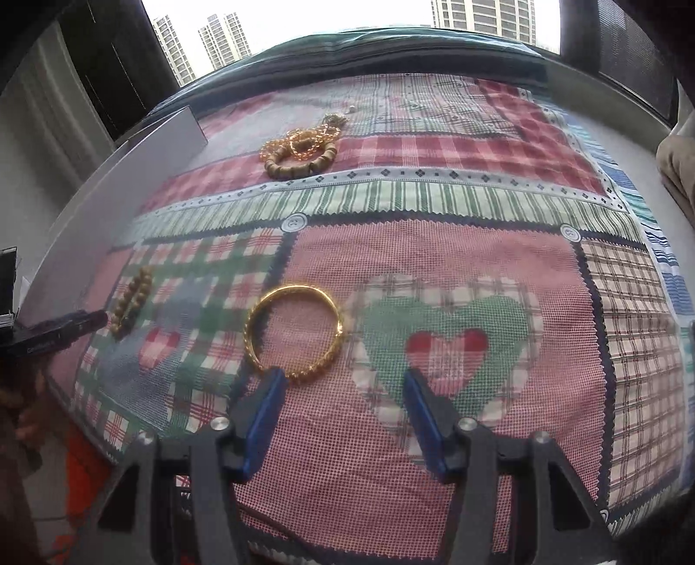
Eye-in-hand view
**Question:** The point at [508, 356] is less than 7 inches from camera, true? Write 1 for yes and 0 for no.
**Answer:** 1

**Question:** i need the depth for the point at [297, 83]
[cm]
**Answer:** Close to 46.6 centimetres.

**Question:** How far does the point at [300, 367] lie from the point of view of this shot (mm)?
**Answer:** Estimated at 152 millimetres.

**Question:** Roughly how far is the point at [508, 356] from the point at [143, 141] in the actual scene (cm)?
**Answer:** Around 53.9 centimetres.

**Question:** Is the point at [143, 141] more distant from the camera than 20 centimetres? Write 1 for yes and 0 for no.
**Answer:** 1

